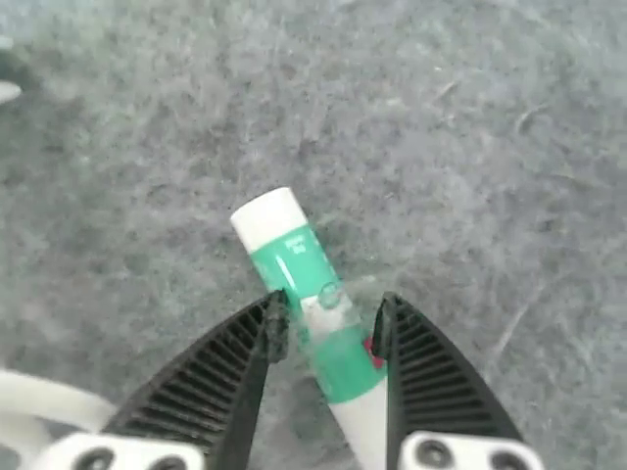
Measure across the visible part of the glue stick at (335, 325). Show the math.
Real size ≈ 1.8 cm
Edge pixels: (300, 344), (356, 314)
Apparent size = √((356 - 300)² + (344 - 314)²) = 64 px
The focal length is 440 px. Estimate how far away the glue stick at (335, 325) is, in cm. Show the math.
Distance = focal length · real size / apparent size = 440 · 1.8 / 64 = 12.4 cm
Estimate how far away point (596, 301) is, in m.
0.14
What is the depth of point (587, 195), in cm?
14.6
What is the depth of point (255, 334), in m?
0.12
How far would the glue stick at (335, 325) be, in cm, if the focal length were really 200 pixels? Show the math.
Distance = focal length · real size / apparent size = 200 · 1.8 / 64 = 5.6 cm
